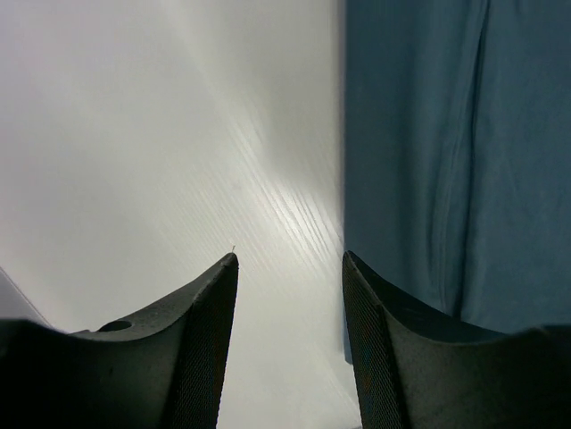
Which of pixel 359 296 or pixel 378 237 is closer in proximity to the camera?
pixel 359 296

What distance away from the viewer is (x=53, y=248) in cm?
29.9

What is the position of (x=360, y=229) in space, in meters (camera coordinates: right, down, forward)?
(0.056, 0.011, 0.279)

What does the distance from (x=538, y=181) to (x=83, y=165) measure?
348 millimetres

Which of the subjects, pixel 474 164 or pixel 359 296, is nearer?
pixel 359 296

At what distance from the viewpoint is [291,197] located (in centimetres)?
27.4

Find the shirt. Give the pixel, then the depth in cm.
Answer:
(446,134), 24.9 cm

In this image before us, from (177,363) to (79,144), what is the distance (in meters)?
0.254

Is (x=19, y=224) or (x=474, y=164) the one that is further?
(x=19, y=224)

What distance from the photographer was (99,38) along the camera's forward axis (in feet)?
0.787

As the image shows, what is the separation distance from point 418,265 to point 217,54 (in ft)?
0.731

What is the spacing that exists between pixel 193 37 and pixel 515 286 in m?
0.316

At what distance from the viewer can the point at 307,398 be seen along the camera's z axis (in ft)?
1.139

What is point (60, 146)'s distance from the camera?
0.877 ft

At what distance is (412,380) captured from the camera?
0.200ft

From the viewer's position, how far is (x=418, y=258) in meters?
0.284

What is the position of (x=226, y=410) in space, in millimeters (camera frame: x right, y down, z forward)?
(-67, 201, 359)

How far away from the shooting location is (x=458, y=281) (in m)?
0.291
